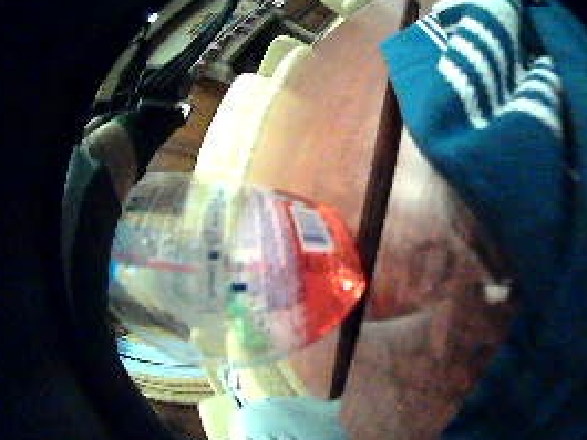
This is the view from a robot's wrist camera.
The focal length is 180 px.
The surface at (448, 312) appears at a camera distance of 52 mm.
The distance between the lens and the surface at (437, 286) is 61 mm.
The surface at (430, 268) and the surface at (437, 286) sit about 10 mm from each other.
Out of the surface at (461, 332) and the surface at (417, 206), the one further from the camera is the surface at (417, 206).
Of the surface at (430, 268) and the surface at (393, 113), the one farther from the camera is the surface at (393, 113).
